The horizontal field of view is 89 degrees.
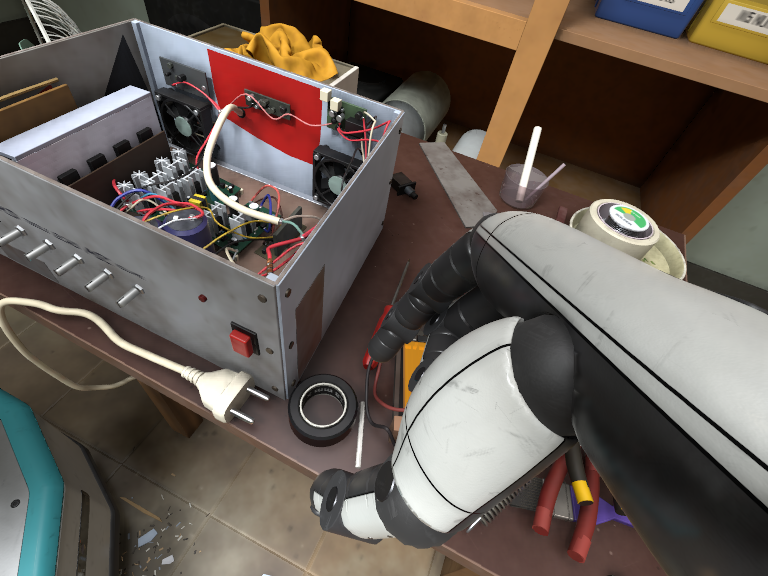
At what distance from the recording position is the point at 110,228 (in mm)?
232

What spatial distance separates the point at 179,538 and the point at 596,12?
1136mm

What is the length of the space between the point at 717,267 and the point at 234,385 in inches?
55.66

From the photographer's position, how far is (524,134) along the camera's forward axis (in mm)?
1108

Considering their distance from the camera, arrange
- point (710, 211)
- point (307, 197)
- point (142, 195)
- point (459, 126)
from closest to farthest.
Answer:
point (142, 195) < point (307, 197) < point (710, 211) < point (459, 126)

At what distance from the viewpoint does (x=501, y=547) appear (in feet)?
0.862

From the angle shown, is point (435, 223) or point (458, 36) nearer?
point (435, 223)

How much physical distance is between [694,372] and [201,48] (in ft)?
1.536

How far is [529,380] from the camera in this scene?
0.312 feet

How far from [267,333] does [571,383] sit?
0.188 meters

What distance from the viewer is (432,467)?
0.110 meters

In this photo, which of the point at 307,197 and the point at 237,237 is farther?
the point at 307,197

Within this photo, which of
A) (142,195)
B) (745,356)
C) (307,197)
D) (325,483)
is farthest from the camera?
(307,197)

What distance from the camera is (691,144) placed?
88.2 cm

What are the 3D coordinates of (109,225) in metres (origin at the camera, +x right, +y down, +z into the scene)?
(-0.162, -0.037, 0.230)

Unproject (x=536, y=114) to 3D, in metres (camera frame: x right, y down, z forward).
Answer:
(0.416, -0.474, 1.061)

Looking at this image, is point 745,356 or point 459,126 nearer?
point 745,356

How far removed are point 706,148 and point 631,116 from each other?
22.7cm

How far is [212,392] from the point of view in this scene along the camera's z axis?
0.914 ft

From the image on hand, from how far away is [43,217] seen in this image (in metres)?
0.261

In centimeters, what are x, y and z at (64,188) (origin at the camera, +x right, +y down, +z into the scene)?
(-18.4, -5.7, 22.3)

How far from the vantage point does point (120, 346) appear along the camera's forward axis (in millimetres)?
309

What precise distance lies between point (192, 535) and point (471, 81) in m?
1.207
